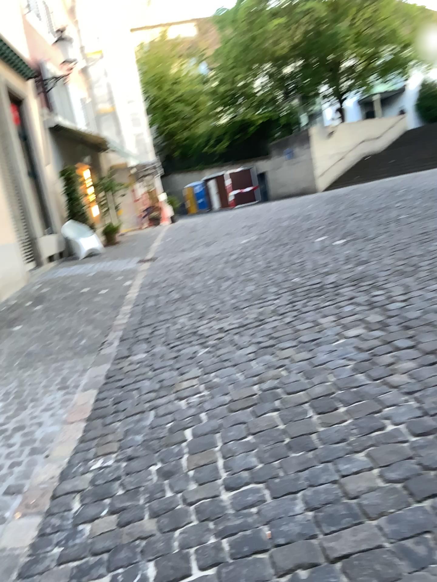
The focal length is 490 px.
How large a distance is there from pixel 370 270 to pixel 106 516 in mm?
3336

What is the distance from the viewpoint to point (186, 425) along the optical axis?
257cm

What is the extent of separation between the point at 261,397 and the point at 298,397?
0.68 ft

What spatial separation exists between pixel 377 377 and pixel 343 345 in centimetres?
49

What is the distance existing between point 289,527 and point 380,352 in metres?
1.42

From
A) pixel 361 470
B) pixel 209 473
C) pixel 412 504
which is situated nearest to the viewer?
pixel 412 504

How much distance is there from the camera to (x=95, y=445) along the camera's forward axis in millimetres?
2586

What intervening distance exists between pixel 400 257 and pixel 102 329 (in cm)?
297

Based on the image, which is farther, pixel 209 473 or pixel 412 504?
pixel 209 473

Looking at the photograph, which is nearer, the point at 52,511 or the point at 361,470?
the point at 361,470

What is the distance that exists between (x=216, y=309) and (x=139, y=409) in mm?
1801

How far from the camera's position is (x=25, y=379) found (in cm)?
370

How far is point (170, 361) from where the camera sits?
3.51 m

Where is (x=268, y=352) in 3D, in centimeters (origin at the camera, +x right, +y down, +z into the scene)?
(34, 45, 324)

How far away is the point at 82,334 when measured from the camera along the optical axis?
4629mm

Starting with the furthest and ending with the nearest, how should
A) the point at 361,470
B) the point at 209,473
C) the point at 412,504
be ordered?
the point at 209,473
the point at 361,470
the point at 412,504

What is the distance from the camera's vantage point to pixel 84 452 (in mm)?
2545

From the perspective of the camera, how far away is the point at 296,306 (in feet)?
13.3

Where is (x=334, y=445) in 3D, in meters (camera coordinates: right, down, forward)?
(0.51, 0.70, 2.10)

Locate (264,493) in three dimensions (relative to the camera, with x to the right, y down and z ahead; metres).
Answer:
(0.18, 0.82, 1.92)

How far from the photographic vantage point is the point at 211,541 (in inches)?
68.0

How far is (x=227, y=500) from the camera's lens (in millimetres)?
1923
